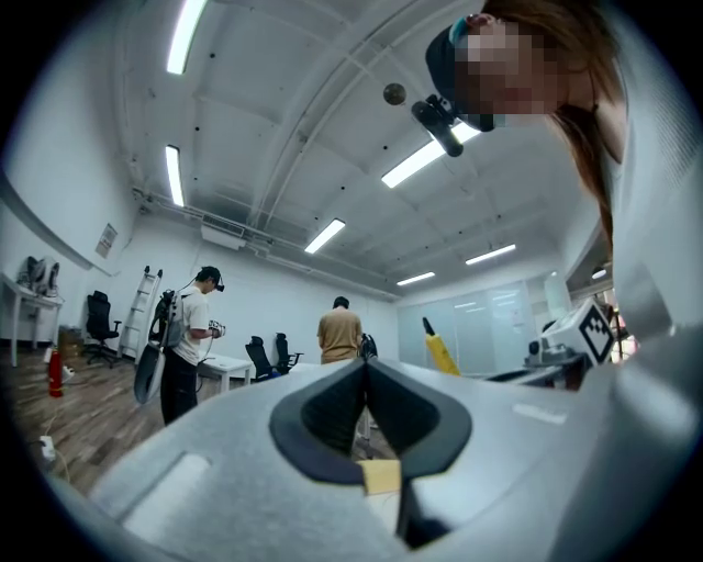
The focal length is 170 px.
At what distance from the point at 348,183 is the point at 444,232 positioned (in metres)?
2.46

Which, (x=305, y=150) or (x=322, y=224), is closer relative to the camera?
(x=305, y=150)

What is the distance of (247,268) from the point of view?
3018mm

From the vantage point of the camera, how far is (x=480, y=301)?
3.59 metres

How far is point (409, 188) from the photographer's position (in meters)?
2.48

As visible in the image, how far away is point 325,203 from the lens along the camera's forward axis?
108.97 inches

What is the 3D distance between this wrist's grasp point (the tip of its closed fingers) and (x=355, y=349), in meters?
1.39

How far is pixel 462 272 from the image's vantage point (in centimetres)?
410.9

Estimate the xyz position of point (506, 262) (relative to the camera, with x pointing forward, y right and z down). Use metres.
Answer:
(3.271, 3.804, -0.425)

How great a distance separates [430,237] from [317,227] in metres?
2.61

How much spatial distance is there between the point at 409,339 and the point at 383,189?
425.4 cm

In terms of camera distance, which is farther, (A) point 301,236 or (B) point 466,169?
(A) point 301,236

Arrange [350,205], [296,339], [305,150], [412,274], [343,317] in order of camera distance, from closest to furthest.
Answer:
[343,317], [305,150], [350,205], [296,339], [412,274]

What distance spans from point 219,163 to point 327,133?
1.60 meters

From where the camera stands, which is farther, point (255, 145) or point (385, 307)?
point (385, 307)

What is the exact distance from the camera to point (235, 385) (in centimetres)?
210.8

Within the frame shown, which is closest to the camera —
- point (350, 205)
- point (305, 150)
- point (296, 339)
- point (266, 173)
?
point (305, 150)

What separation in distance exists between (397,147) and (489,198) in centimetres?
202.6

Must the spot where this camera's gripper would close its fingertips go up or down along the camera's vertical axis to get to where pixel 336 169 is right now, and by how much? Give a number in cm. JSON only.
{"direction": "up", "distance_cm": 165.9}

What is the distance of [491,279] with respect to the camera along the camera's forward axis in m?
3.50

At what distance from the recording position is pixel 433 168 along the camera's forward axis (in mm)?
2080

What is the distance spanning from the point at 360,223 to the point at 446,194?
5.646 feet

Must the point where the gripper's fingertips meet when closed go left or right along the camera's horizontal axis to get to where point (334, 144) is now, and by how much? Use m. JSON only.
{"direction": "left", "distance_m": 0.268}

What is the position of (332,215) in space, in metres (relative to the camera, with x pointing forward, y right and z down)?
(3.062, -0.435, -1.244)

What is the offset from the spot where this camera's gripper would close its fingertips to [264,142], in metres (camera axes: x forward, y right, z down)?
(1.452, -1.143, -1.784)

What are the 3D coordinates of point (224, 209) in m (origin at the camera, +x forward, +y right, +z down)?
(2.496, -2.441, -1.331)

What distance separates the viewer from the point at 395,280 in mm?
4716
